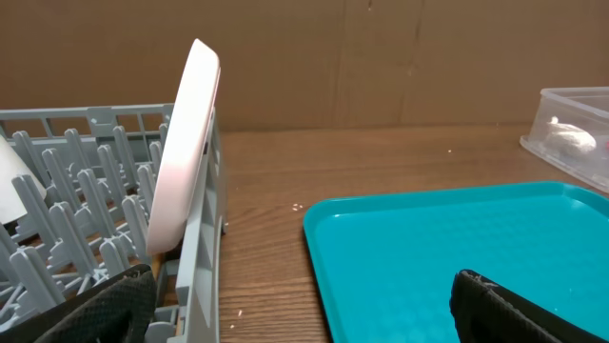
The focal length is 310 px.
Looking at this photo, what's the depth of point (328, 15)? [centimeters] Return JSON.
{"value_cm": 52.4}
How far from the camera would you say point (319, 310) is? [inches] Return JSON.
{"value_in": 10.8}
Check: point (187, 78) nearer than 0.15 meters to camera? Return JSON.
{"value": false}
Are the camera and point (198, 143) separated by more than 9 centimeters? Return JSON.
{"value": true}
